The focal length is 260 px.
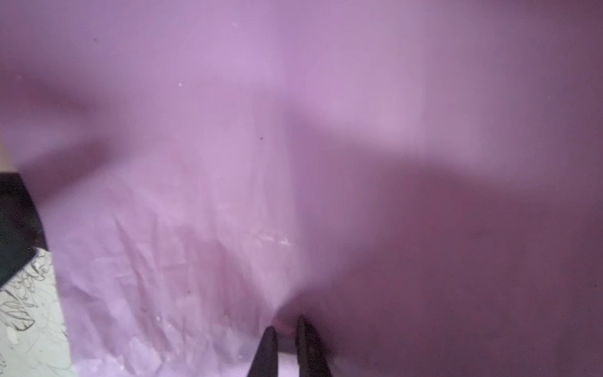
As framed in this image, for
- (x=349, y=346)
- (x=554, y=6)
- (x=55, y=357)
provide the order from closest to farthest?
1. (x=554, y=6)
2. (x=349, y=346)
3. (x=55, y=357)

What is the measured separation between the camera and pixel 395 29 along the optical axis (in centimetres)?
6.8

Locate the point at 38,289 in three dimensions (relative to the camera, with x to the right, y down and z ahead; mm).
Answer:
(-150, 54, 141)

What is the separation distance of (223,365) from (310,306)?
45 millimetres

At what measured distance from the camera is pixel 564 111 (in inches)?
2.69

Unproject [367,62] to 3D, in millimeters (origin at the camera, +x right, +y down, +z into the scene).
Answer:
(17, -30, 69)

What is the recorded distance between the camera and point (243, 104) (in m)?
0.074

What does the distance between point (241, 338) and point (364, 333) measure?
1.81 inches

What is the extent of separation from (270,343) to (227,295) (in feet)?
0.084

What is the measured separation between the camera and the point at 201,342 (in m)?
0.102

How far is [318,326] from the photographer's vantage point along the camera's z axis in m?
0.093

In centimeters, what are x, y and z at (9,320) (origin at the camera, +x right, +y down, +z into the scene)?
(-18.5, 7.9, 15.5)

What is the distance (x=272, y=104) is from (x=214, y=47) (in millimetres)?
21

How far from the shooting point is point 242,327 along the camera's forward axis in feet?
0.323

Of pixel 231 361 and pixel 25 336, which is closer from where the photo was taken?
pixel 231 361

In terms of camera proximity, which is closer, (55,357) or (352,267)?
(352,267)

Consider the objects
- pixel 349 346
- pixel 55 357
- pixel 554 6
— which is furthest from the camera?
pixel 55 357

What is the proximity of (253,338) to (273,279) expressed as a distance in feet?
0.083

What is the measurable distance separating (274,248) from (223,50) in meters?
0.059

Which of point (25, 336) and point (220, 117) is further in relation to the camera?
point (25, 336)

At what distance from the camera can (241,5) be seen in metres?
0.068

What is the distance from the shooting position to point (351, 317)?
90mm

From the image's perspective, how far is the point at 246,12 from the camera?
0.224 ft
